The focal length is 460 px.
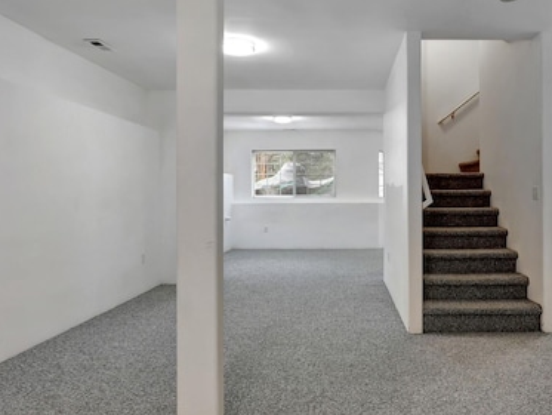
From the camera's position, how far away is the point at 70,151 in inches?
161

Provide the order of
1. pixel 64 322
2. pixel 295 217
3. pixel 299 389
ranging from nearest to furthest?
1. pixel 299 389
2. pixel 64 322
3. pixel 295 217

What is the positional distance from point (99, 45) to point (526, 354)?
155 inches

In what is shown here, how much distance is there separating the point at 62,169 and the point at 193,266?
2378 millimetres

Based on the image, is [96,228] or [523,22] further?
[96,228]

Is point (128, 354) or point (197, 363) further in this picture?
point (128, 354)

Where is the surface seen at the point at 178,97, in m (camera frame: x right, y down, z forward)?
(-0.42, -0.49, 2.12)

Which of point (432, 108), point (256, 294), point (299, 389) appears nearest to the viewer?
point (299, 389)

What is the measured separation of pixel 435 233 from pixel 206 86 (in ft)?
8.98

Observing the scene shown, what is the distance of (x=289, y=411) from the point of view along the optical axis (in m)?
2.31

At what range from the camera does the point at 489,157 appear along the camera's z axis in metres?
4.45

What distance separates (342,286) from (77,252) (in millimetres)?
2651

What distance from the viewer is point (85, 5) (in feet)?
10.0

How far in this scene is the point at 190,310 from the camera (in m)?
2.12

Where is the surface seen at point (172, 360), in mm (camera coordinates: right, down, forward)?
(-638, 979, 3112)

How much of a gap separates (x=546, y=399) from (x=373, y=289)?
9.08 ft

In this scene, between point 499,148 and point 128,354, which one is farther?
point 499,148

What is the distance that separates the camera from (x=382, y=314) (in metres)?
3.92

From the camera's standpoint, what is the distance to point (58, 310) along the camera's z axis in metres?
3.92

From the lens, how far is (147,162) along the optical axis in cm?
539

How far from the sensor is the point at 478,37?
11.1 ft

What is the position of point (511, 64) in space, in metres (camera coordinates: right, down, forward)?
(2.12, -1.29, 3.78)

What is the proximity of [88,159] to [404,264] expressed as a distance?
2900mm
